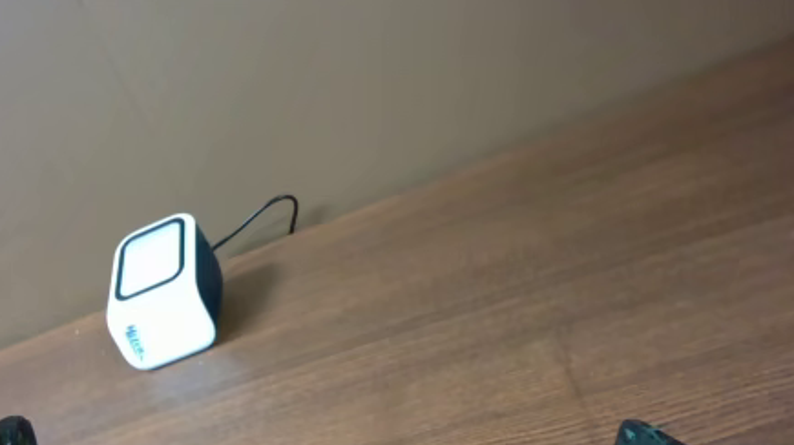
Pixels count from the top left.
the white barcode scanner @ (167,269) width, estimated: 4.3 in.
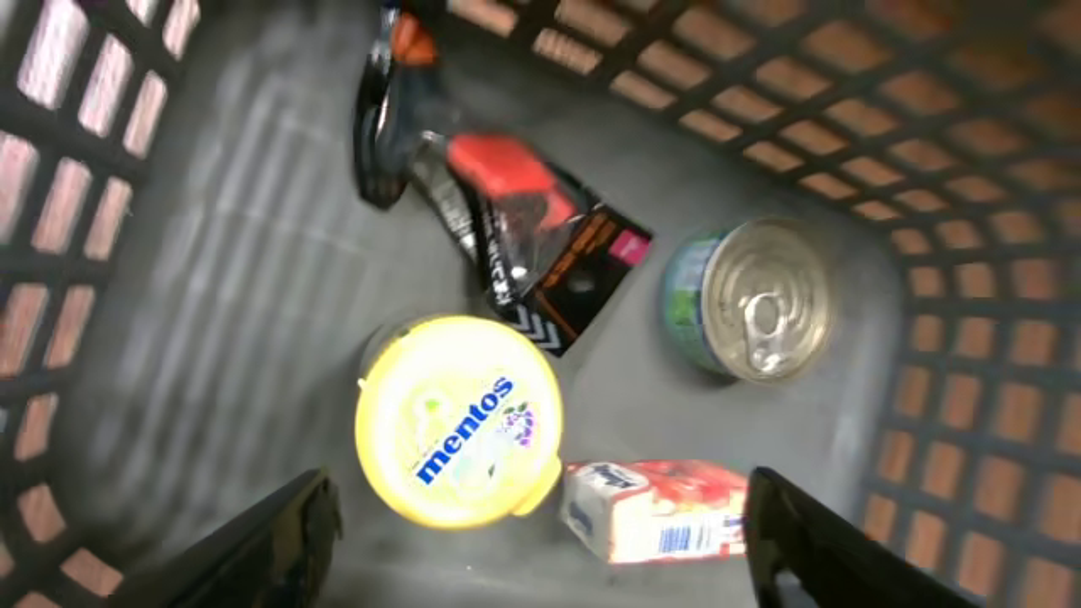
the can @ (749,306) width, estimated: 3.2 in.
